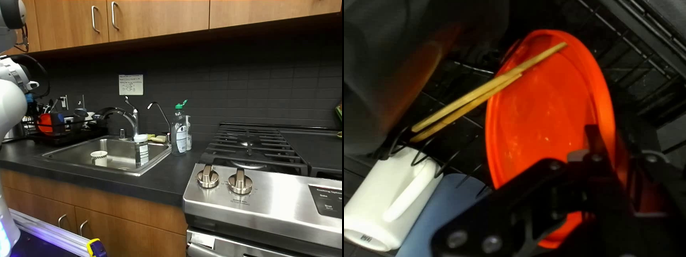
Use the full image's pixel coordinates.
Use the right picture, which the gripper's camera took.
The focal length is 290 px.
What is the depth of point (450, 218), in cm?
32.5
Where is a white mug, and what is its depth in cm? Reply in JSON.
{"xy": [387, 201], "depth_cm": 30.5}
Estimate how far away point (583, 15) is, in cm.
22.2
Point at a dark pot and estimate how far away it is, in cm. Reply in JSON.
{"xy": [350, 86], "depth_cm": 9.6}
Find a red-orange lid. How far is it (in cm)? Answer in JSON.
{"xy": [543, 106], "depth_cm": 22.7}
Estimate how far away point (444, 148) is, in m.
0.342
